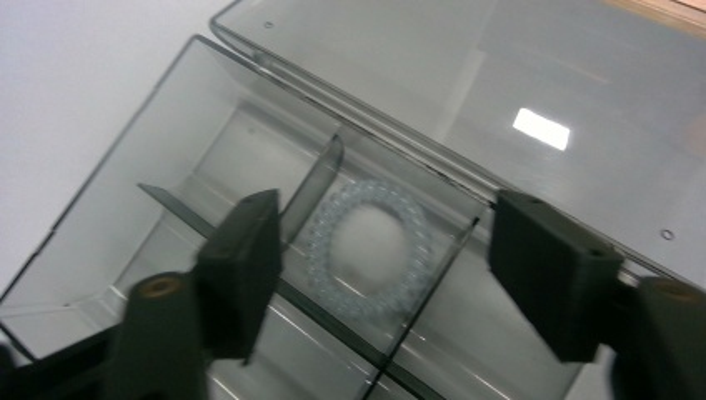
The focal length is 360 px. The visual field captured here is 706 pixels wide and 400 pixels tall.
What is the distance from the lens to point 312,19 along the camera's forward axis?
0.174 meters

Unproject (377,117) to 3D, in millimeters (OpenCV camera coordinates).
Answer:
(10, -34, 148)

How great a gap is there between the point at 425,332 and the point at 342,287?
0.036 metres

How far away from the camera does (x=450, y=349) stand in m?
0.136

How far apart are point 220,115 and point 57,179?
96 mm

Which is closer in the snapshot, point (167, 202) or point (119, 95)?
point (167, 202)

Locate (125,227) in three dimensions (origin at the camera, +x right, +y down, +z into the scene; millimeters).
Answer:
(-96, 12, 153)

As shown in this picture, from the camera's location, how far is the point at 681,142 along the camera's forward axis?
13.9 cm

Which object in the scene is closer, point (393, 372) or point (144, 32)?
point (393, 372)

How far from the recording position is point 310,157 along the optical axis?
6.30 inches

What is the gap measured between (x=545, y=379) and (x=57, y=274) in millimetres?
185

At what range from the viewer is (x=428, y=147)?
0.478ft

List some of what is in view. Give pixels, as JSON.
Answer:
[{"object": "spiral hair tie", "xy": [370, 247]}]

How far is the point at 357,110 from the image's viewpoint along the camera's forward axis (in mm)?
148

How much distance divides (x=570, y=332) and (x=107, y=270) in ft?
0.571

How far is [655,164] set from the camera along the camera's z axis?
139 millimetres

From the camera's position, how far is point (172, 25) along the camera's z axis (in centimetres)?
18.9

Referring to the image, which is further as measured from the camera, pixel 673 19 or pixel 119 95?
pixel 119 95
